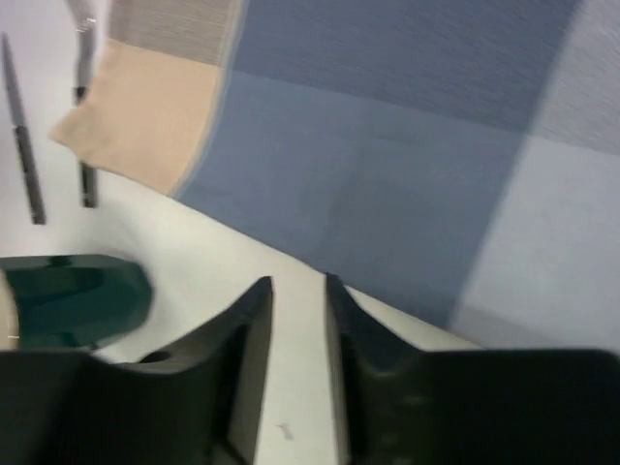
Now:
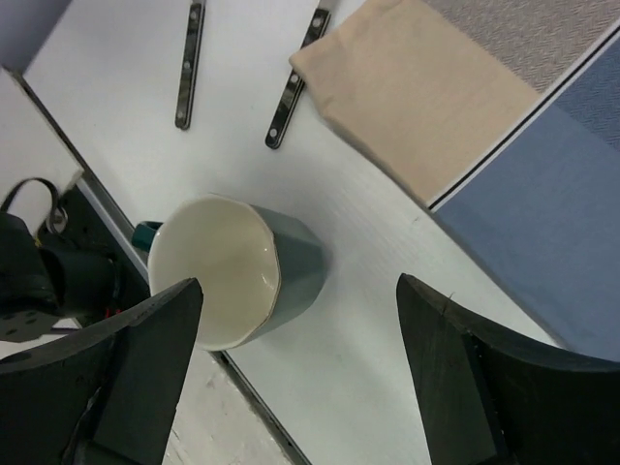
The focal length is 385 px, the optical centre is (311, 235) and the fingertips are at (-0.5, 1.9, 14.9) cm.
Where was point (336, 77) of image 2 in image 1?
[92, 132]
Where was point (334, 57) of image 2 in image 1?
[87, 119]
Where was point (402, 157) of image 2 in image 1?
[149, 168]
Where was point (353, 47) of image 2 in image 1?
[103, 105]
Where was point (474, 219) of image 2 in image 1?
[208, 191]
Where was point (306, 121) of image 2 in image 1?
[106, 176]
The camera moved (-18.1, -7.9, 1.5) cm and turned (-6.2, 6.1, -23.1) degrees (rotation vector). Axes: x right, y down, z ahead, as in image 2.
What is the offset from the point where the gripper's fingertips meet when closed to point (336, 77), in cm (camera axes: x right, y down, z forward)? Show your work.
Same point in image 1: (92, 132)
Lens distortion: small
Corrected for the turn = (92, 132) rotated by (6.2, -6.1, 23.1) degrees = (98, -19)
Parallax in x = 98 - 336 = -238 px
Pixels from centre = 98 - 311 = -213 px
Depth = (focal length · move right - pixels from centre · move ahead) / parallax = (385 · (-18.1) - (-213) · 1.5) / (-238) = (-6968.5 - (-319.5)) / (-238) = -6649 / (-238) = 27.9 cm
Right of the camera ≈ 1.8 cm
Down from the camera ≈ -11.6 cm
From the fingertips = (right, down, depth) - fingertips = (1.8, -11.6, 27.9) - (-0.5, 1.9, 14.9) = (2.3, -13.5, 13.0) cm
Between the fingers? no
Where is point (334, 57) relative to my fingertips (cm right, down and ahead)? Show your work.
Same point in image 1: (87, 119)
Lens distortion: small
Corrected for the turn = (87, 119) rotated by (6.2, -6.1, 23.1) degrees = (97, -35)
Parallax in x = 97 - 334 = -237 px
Pixels from centre = 97 - 311 = -214 px
Depth = (focal length · move right - pixels from centre · move ahead) / parallax = (385 · (-18.1) - (-214) · 1.5) / (-237) = (-6968.5 - (-321)) / (-237) = -6647.5 / (-237) = 28.0 cm
Right of the camera = (x - centre x) · depth / focal length = (334 - 311) · 28.0 / 385 = 1.7 cm
Down from the camera = (y - centre y) · depth / focal length = (57 - 235) · 28.0 / 385 = -12.9 cm
From the fingertips = (right, down, depth) - fingertips = (1.7, -12.9, 28.0) - (-0.5, 1.9, 14.9) = (2.2, -14.8, 13.1) cm
Between the fingers? no
